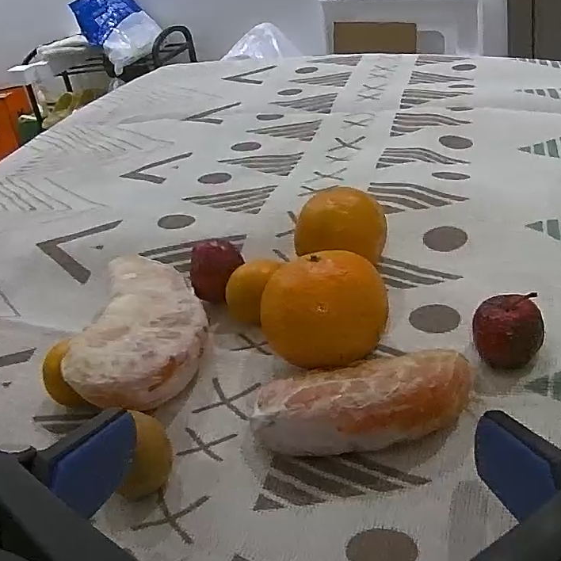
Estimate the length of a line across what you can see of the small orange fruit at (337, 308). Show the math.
Real size: about 4.2 cm
Edges: (261, 312), (388, 306)
Size in the image = sqrt((388 - 261)^2 + (312 - 306)^2) = 127 px
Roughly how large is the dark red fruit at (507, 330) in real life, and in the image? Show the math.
Real size: about 2.5 cm
Edges: (507, 294), (509, 368)
Size in the image = sqrt((509 - 507)^2 + (368 - 294)^2) = 74 px
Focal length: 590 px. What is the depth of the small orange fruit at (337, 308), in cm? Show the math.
Distance = focal length * real size / size in the image = 590 * 4.2 / 127 = 19.5 cm
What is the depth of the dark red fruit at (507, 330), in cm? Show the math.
Distance = focal length * real size / size in the image = 590 * 2.5 / 74 = 19.9 cm
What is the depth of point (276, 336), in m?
0.196
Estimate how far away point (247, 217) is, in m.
0.275
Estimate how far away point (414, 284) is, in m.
0.230
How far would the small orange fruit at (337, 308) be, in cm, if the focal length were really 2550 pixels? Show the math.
Distance = focal length * real size / size in the image = 2550 * 4.2 / 127 = 84.3 cm
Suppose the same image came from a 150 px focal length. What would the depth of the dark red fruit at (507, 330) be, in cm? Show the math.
Distance = focal length * real size / size in the image = 150 * 2.5 / 74 = 5.1 cm
